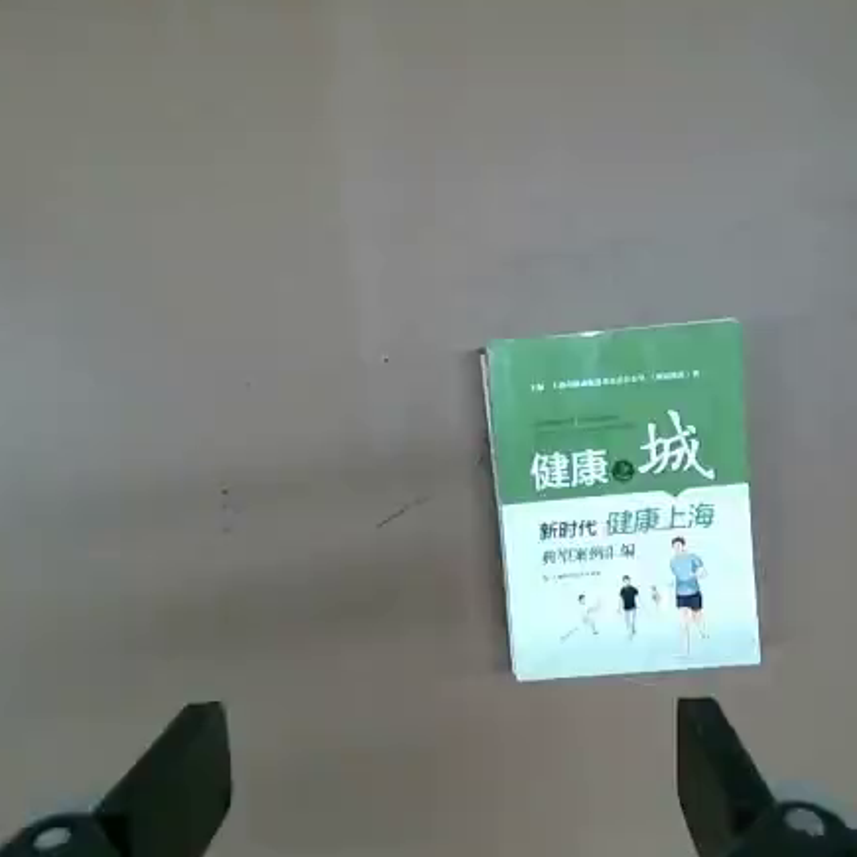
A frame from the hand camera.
Input: the book at (x=619, y=428) how wide
[millimeters] Leave out the unit.
Output: 173
